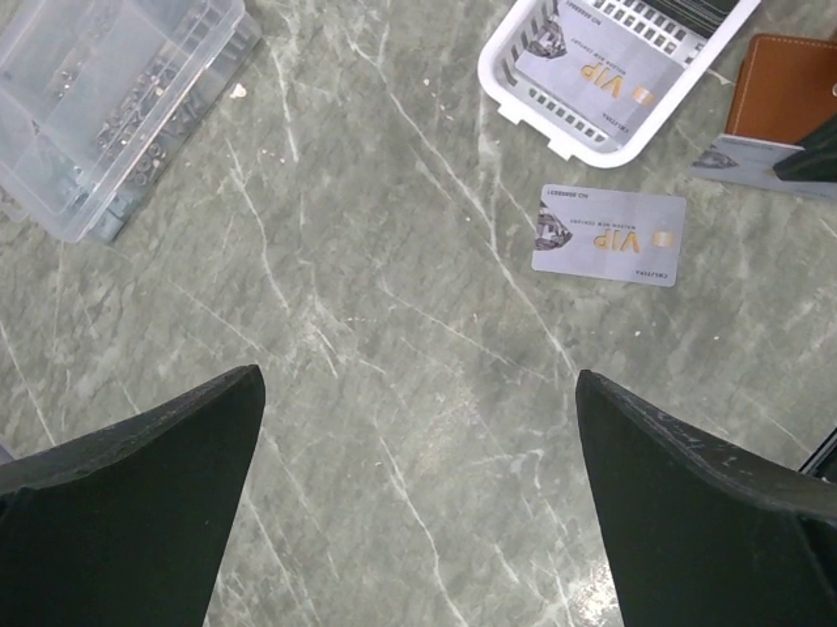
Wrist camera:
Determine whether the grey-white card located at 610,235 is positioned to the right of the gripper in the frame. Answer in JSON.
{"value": true}

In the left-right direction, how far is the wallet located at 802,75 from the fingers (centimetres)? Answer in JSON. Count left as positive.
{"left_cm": -20.4}

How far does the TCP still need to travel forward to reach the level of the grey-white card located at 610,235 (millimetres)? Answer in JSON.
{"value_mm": 175}

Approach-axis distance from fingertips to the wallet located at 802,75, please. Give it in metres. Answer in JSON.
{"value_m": 0.221}

